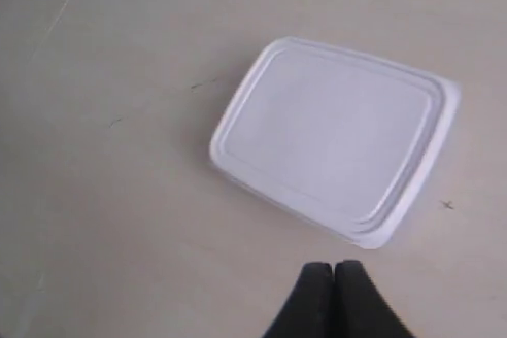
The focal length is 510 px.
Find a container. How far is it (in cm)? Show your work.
Location: (331, 138)
Edges: (292, 210), (372, 56)
Size in pixels = sqrt((372 - 292)^2 + (210 - 56)^2) = 174 px
Real size: about 13.4 cm
Depth = focal length * real size / size in pixels = 510 * 13.4 / 174 = 39.3 cm
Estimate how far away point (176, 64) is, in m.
0.602
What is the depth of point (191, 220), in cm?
49.8
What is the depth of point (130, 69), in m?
0.639
